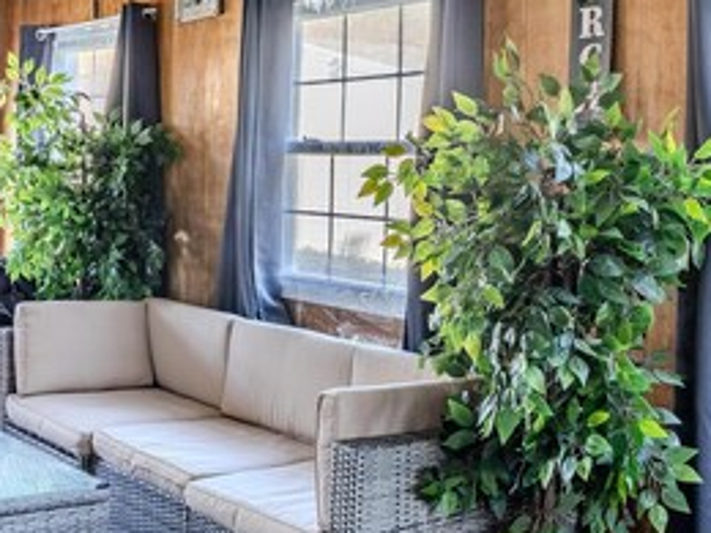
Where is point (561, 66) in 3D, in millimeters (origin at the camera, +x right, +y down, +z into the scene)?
(614, -602, 3409)

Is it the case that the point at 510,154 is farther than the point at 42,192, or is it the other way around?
the point at 42,192

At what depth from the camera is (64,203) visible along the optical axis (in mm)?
4780

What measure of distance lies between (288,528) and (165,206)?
247cm

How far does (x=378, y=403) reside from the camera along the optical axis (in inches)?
113

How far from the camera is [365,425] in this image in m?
2.83

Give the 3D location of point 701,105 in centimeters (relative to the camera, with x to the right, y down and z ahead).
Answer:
(87, -41, 290)

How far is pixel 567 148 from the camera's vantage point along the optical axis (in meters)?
2.69

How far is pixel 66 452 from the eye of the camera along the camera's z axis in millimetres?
3819

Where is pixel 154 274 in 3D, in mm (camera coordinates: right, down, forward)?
(-892, 36, 4873)

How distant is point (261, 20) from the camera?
4367 millimetres

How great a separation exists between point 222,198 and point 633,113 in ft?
6.88

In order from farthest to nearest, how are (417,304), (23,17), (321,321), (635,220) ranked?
(23,17) > (321,321) > (417,304) > (635,220)

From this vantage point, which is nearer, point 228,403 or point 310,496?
point 310,496

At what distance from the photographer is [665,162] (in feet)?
8.66

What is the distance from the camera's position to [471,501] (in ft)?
9.56

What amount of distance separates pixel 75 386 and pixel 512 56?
7.25 ft

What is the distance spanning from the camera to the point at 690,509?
9.46ft

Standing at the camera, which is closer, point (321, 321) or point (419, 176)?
point (419, 176)

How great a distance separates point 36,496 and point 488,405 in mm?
1212

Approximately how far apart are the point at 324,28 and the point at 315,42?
69mm

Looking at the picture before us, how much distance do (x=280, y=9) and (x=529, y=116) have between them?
72.6 inches

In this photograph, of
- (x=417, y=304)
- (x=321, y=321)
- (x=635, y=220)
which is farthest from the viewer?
(x=321, y=321)
